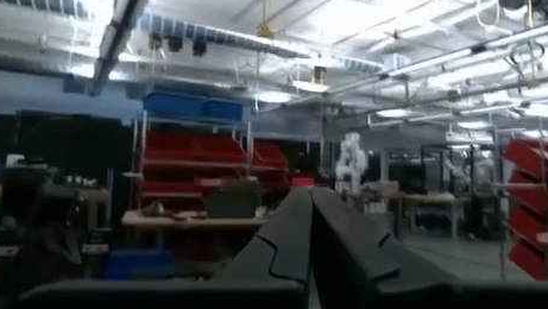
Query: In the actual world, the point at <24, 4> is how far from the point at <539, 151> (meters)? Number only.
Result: 4.801
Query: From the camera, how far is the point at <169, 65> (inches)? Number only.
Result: 195.6
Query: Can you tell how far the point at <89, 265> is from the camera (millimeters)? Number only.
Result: 581
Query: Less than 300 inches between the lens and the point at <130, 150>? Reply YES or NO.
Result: YES
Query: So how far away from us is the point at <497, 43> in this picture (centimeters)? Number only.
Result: 381.3
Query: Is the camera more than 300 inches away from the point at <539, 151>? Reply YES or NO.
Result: NO
